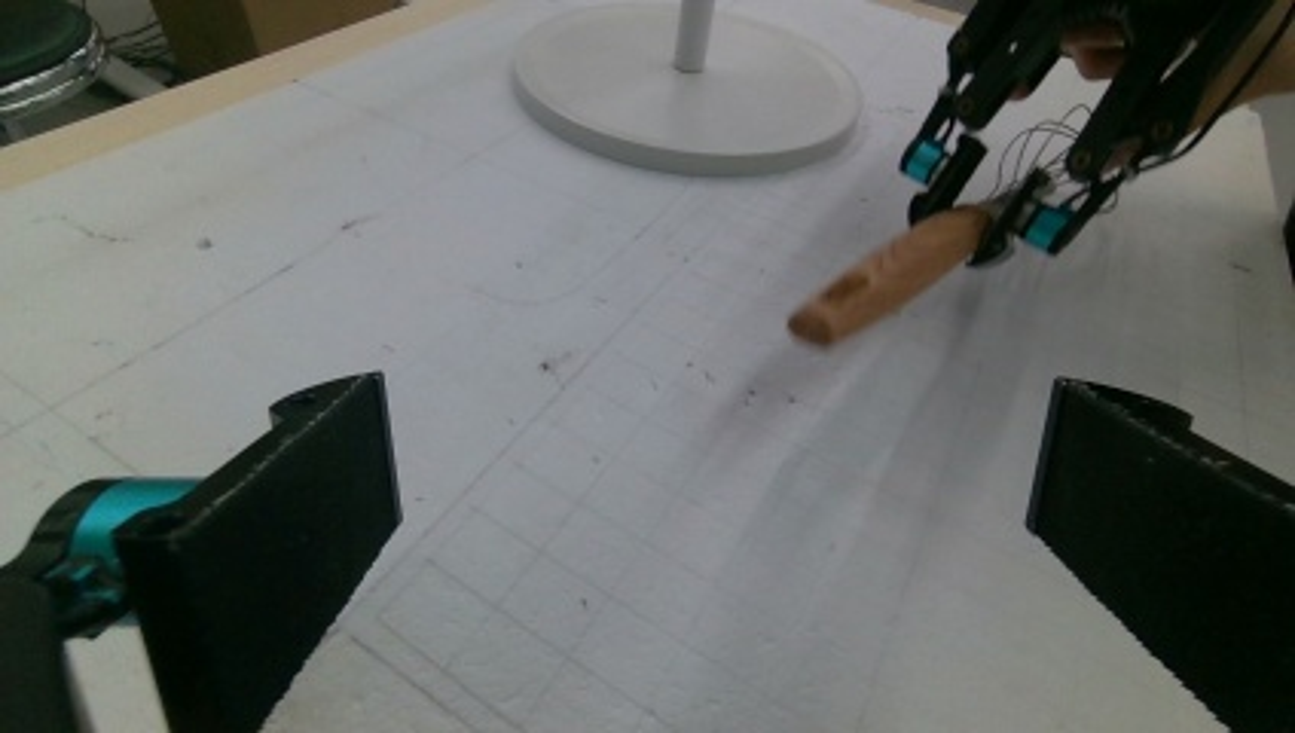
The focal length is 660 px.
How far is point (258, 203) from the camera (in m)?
0.290
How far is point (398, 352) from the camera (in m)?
0.237
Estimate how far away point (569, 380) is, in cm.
23.6
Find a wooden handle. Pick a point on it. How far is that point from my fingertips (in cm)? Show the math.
Where the fingertips would meet: at (707, 404), depth ≈ 11.2 cm
Wooden handle: at (933, 248), depth ≈ 22.4 cm
Forward = object depth - fingertip depth = 22.4 - 11.2 = 11.2 cm
Right of the fingertips ≈ 8.7 cm
Down from the fingertips ≈ -4.6 cm
Straight-line distance = √(forward² + right² + down²) = √(11.2² + 8.7² + (-4.6)²) = 14.9 cm
